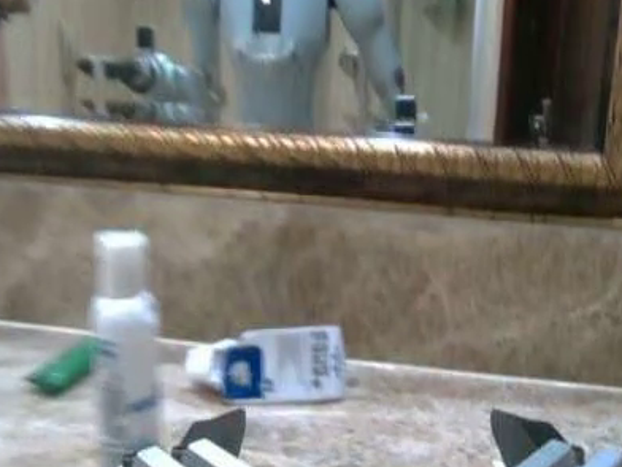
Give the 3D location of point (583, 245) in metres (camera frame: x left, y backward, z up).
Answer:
(-0.270, -0.495, -0.009)

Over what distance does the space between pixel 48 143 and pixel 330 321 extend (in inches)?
12.99

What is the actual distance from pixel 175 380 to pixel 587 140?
43.7cm

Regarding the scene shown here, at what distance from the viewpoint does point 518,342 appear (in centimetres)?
51.7

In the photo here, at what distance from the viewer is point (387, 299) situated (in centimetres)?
53.5

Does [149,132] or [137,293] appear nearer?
[137,293]

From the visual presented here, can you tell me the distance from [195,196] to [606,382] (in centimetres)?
45.0

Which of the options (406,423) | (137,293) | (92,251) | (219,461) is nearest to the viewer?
(219,461)

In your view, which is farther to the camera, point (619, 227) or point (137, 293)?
point (619, 227)

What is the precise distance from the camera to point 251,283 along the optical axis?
55.8 centimetres

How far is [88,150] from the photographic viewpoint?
56.2 centimetres

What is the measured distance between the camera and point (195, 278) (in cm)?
56.9

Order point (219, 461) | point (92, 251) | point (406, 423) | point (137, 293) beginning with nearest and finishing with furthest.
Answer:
1. point (219, 461)
2. point (137, 293)
3. point (406, 423)
4. point (92, 251)

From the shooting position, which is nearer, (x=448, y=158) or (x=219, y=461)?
(x=219, y=461)

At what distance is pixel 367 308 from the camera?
1.771ft

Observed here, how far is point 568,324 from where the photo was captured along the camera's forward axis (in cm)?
50.6

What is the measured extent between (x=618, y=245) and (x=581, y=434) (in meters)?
0.150

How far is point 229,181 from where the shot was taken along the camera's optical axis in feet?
1.801

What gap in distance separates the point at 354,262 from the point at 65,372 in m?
0.286

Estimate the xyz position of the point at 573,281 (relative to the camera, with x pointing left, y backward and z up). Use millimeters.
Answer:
(-263, -500, -36)

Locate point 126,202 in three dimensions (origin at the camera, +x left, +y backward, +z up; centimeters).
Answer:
(19.8, -57.2, 2.4)

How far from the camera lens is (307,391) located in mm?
474

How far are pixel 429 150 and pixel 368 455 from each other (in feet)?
0.734
